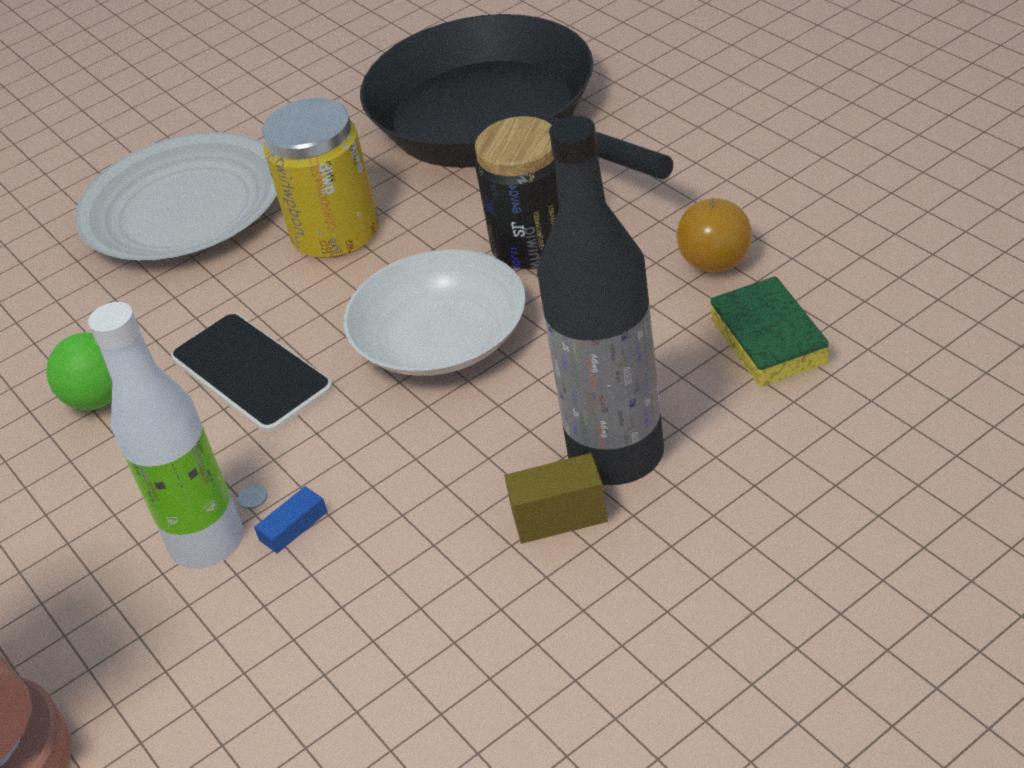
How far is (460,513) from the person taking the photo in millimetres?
1151

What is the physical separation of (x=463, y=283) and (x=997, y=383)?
46.1 centimetres

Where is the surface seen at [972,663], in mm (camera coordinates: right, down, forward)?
(304, 185, 989)

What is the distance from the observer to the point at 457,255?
133.2 centimetres

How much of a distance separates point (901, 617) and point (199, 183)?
851 mm

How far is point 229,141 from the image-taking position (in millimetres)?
1544

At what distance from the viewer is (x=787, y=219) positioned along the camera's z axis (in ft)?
4.443

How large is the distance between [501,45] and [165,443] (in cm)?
72.3

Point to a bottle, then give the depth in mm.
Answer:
[165, 446], 1060 mm

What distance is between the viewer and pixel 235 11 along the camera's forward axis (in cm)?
178.8

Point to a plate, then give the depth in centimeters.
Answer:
(176, 196), 151.3 centimeters

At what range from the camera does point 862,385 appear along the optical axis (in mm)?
1189

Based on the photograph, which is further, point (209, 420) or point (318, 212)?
point (318, 212)

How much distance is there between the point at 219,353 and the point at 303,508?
0.744 feet

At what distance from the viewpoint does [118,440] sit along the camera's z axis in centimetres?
106.6

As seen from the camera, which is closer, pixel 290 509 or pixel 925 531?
pixel 925 531

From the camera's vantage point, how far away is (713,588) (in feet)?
3.492

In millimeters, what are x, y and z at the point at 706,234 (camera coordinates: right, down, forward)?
(165, -127, 1274)

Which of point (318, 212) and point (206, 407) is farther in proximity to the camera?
point (318, 212)
